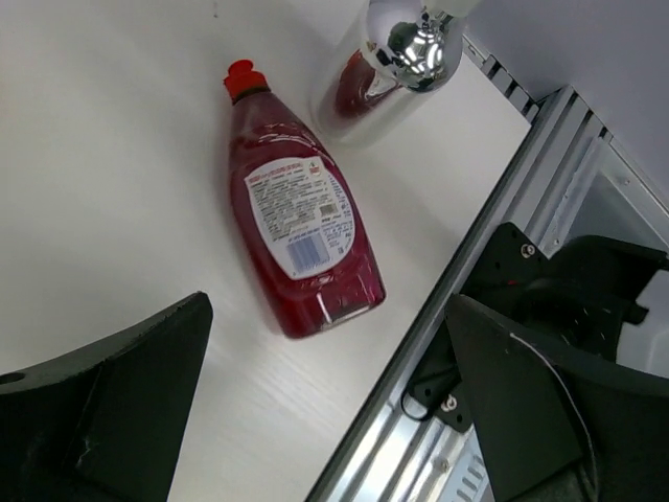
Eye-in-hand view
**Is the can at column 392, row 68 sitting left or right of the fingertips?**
right

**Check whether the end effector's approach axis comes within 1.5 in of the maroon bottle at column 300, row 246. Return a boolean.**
False

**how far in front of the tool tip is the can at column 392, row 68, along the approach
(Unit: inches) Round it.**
7

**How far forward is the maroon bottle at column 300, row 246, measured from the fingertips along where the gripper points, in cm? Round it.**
10

